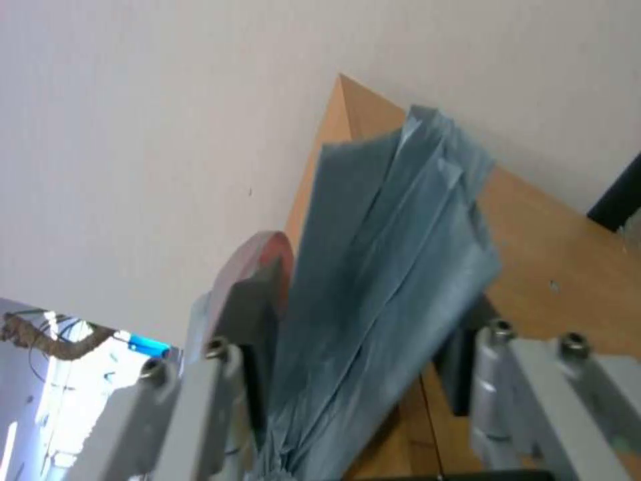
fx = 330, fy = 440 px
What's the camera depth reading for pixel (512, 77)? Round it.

~37 cm

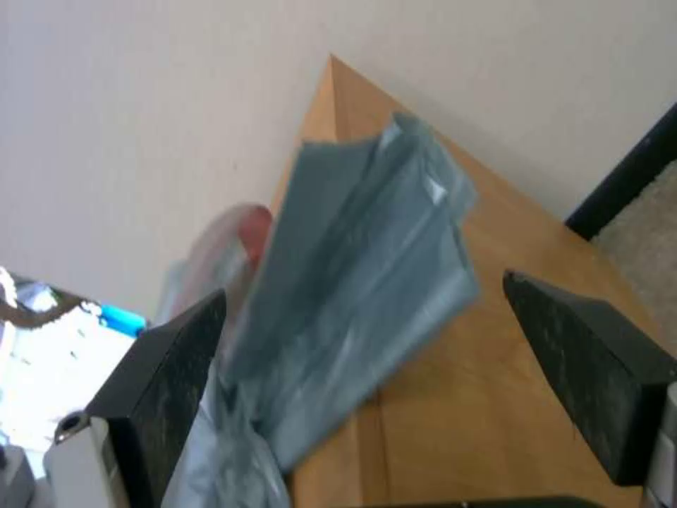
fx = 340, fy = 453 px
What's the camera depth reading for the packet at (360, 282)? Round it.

~14 cm

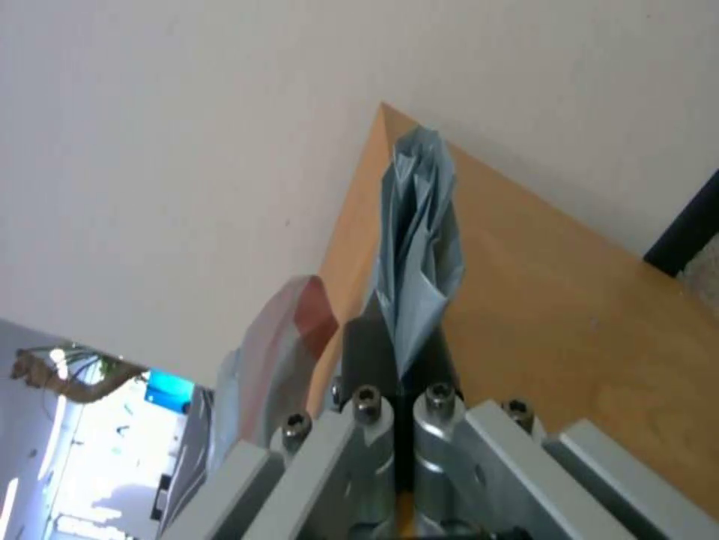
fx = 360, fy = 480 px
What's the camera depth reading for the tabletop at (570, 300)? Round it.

~25 cm

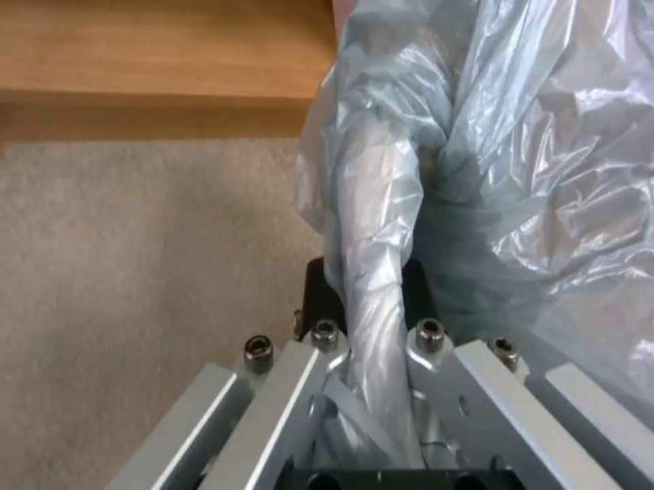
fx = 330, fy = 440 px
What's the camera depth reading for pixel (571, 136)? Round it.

~13 cm

